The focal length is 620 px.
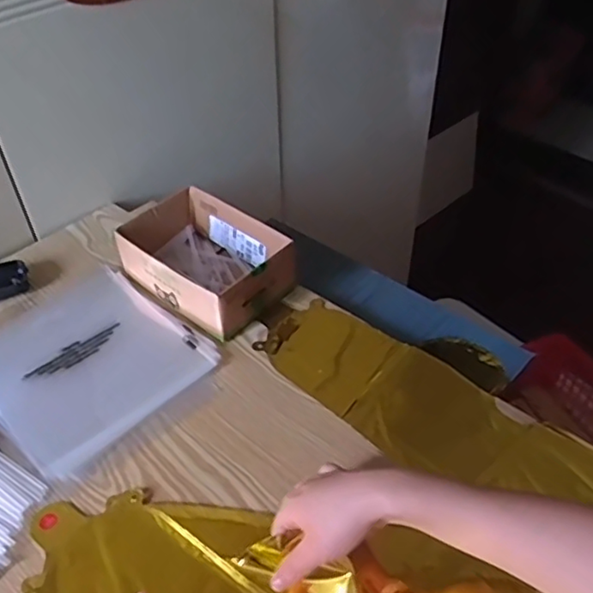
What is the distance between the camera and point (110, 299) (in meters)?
0.73

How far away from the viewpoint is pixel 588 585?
0.40 meters

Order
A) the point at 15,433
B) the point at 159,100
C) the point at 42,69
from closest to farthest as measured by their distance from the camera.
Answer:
the point at 15,433
the point at 42,69
the point at 159,100

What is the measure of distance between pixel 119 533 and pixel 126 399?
153 millimetres

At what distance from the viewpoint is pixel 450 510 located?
423 millimetres

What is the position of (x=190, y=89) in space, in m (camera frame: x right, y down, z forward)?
(-0.177, -0.343, 1.045)

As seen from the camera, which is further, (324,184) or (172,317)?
(324,184)

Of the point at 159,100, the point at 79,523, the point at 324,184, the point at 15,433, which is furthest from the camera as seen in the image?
the point at 324,184

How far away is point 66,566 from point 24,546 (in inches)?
1.76

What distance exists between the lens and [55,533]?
0.52 meters

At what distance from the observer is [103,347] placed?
2.229ft

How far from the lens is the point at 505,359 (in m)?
0.69

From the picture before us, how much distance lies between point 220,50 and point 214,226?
1.229 feet

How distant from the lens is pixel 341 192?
63.04 inches

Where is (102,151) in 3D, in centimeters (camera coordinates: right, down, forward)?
(-32.6, -24.2, 104.0)

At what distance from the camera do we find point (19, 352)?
674 millimetres

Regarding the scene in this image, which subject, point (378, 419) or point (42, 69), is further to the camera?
point (42, 69)

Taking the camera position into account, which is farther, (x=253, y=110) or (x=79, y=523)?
(x=253, y=110)

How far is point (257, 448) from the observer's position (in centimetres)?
58.7

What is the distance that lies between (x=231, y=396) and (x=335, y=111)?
1010mm

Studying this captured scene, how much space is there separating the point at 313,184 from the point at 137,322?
0.95 m

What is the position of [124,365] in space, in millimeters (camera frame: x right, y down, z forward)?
(-188, 75, 662)

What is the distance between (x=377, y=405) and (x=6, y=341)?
0.42 meters
